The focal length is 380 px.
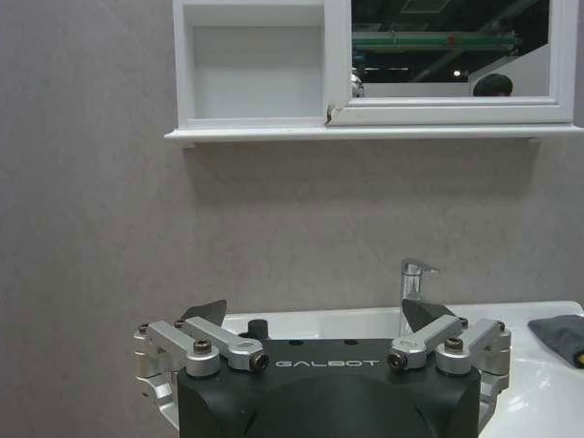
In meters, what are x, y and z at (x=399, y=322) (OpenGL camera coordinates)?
(0.223, -0.215, -0.775)

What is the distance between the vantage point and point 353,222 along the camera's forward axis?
0.776 m

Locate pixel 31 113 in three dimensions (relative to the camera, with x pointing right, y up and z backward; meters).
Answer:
(-0.492, 0.200, -0.706)

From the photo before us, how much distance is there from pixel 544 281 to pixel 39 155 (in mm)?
1088

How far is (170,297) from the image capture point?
2.507ft

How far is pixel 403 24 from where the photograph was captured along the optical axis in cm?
67.2

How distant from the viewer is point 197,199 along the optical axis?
74.9 cm

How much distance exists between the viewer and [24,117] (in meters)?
0.706

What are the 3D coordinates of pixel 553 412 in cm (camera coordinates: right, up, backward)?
(42.3, -31.3, -59.4)

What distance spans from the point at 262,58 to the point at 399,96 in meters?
0.286

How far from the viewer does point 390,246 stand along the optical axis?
78.9 centimetres

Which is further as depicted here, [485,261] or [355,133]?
[485,261]

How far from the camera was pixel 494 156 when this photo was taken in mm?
782

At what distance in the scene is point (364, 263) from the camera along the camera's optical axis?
2.587ft

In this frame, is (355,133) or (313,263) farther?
(313,263)

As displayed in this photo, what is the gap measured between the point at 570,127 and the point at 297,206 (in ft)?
1.731

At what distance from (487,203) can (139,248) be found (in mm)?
730

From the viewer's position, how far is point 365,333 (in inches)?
29.34

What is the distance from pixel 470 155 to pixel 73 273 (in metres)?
0.843

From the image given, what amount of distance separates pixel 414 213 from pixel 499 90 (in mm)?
282
